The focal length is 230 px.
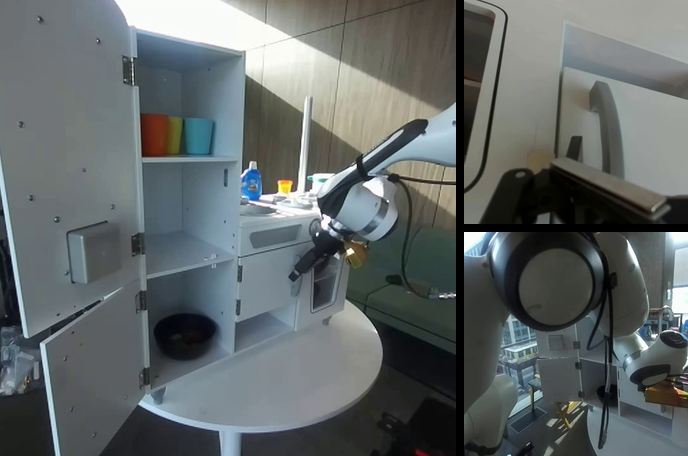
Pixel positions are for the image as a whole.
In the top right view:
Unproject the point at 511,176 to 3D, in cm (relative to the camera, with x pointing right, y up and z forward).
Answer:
(-3.0, -3.1, 11.1)

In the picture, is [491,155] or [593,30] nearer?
[491,155]

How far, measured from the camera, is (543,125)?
184 mm

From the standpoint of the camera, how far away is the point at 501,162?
15.6 centimetres

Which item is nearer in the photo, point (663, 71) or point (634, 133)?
point (634, 133)

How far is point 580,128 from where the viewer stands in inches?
7.51

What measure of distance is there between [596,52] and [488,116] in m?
0.208

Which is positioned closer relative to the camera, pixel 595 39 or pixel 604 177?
pixel 604 177

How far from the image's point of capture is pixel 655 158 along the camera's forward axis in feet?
0.648

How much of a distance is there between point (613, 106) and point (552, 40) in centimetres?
12.1

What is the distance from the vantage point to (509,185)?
107 millimetres

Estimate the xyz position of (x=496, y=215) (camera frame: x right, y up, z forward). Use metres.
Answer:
(-0.030, -0.039, 0.090)

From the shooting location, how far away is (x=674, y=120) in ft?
0.780

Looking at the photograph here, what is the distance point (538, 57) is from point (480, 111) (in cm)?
8.6

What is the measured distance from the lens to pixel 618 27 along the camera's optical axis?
379 mm

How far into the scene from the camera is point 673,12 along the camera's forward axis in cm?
35.4

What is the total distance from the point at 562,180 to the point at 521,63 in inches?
5.64
